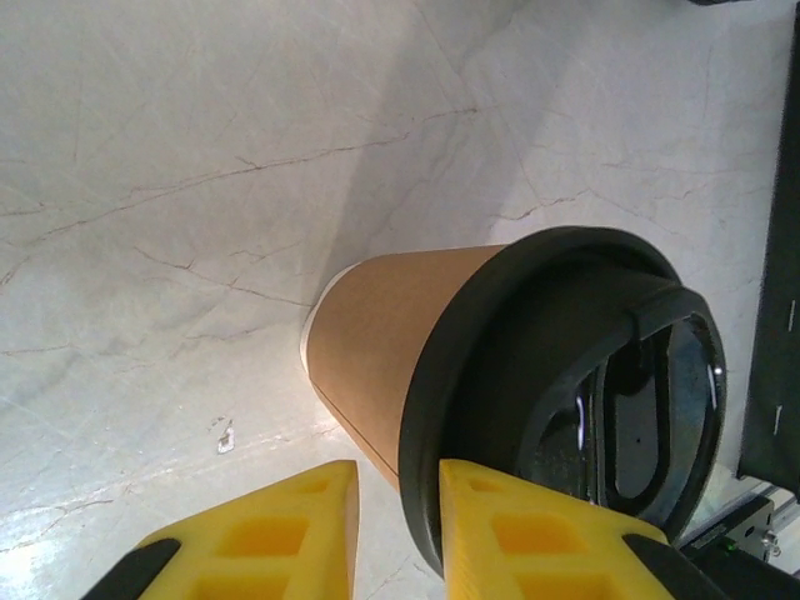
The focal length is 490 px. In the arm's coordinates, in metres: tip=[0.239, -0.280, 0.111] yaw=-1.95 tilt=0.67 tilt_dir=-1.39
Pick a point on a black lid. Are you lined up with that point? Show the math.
Black lid: pixel (570, 369)
Where the gripper would land if it went straight down: (397, 487)
Gap right in the image ≈ 0.021 m
Gap up in the image ≈ 0.025 m
Image right, in the arm's axes = (cos(yaw), sin(yaw)) = (cos(-1.95), sin(-1.95)) = (-0.370, -0.929)
Image up, in the arm's axes = (-sin(yaw), cos(yaw)) = (0.929, -0.370)
Move = gap right * image right + gap up * image up = 0.021 * (-0.370, -0.929) + 0.025 * (0.929, -0.370) = (0.015, -0.029) m
Target = tip + move = (0.239, -0.280) + (0.015, -0.029) = (0.254, -0.309) m
Length of the move = sqrt(0.015^2 + (-0.029)^2) = 0.033 m
Lined up (within 0.02 m)? 0.033 >= 0.02, so no
